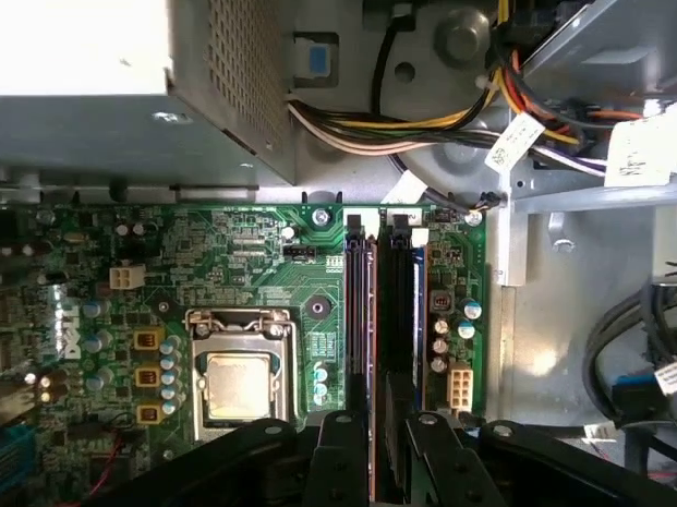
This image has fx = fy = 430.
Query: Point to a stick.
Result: <418, 332>
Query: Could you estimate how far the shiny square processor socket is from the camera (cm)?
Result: 20.6 cm
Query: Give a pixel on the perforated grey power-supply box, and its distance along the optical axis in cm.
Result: <125, 88>, 6.2 cm
